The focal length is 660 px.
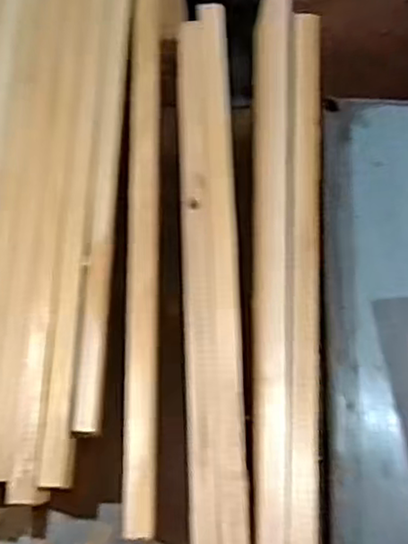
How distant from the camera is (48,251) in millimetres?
504

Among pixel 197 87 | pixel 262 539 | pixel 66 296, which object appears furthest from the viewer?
pixel 197 87

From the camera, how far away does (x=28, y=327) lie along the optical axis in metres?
0.49

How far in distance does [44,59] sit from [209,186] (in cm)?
18.5

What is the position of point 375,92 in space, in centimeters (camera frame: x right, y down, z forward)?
(36.5, -38.6, 146.9)

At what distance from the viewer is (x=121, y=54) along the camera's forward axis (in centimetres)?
56.5

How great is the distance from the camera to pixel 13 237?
1.663 ft

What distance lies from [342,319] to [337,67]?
1.07 metres

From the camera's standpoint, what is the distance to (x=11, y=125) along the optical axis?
0.54m

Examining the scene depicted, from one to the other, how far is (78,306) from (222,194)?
14.4 cm

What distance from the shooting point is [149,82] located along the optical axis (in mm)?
559

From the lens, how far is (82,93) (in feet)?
1.81

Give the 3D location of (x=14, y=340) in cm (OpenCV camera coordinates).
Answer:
(-14.1, 5.1, 48.3)

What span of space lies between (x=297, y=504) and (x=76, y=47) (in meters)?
0.41

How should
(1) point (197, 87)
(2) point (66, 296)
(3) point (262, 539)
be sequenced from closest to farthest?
(3) point (262, 539), (2) point (66, 296), (1) point (197, 87)

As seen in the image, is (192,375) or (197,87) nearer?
(192,375)

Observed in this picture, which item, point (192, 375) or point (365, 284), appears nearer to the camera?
point (192, 375)

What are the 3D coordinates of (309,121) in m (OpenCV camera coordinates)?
(0.084, -0.122, 0.547)

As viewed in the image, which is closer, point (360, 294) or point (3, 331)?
point (3, 331)

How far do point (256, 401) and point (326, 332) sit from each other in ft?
0.37

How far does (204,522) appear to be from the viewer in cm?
44.9

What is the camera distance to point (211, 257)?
505 mm

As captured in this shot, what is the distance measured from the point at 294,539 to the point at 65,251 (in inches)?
10.26
